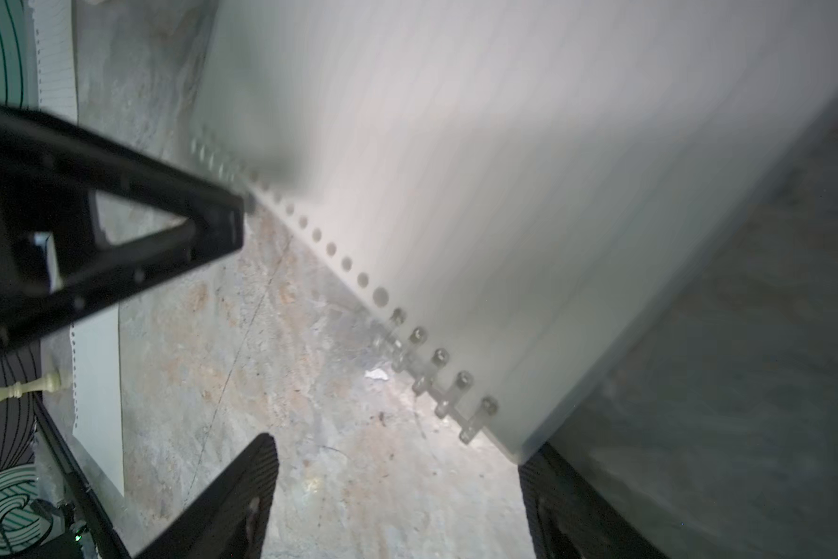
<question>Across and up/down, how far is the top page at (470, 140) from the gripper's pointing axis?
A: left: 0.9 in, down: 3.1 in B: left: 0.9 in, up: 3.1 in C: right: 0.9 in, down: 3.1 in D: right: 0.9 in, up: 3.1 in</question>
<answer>D</answer>
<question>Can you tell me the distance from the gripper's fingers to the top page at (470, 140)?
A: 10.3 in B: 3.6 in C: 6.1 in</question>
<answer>B</answer>
